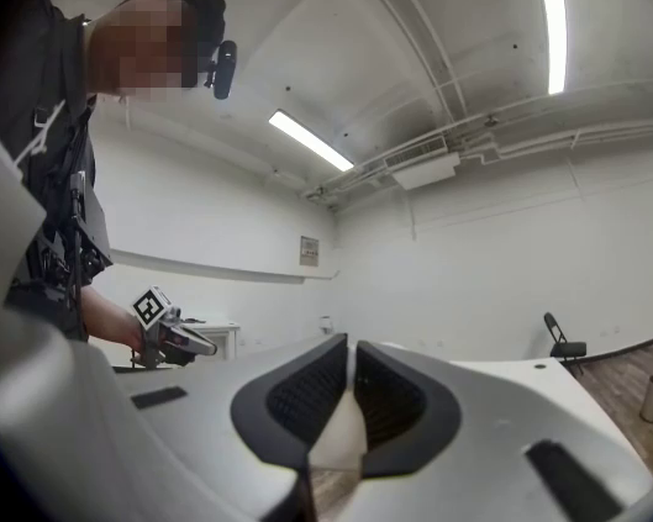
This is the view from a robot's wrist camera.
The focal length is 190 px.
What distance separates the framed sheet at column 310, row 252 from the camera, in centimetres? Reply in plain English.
Relative to the camera, the framed sheet at column 310, row 252 sits at a depth of 369.3cm.
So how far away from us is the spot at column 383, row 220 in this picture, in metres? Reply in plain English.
The z-distance from the camera to the spot at column 383, row 220 is 3.355m.
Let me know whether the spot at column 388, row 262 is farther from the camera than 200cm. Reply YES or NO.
YES
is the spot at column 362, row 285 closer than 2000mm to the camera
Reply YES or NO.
NO
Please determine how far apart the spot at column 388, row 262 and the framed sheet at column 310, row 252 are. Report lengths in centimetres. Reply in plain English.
The Euclidean distance from the spot at column 388, row 262 to the framed sheet at column 310, row 252 measures 151.1cm.
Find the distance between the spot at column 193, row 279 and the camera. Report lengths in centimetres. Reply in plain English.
The depth of the spot at column 193, row 279 is 232.7cm.
